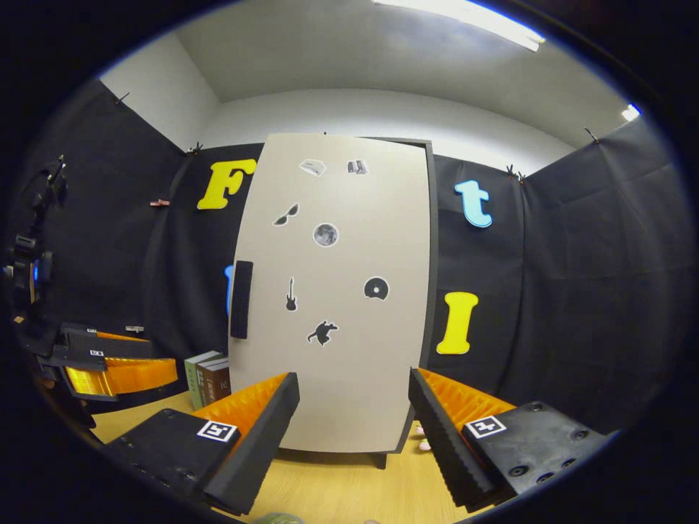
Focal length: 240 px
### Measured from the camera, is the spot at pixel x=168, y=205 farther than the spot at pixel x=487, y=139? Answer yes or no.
no

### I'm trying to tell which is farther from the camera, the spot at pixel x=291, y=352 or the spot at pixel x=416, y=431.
the spot at pixel x=416, y=431

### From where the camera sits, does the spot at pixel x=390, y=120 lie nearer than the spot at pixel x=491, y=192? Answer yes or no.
no

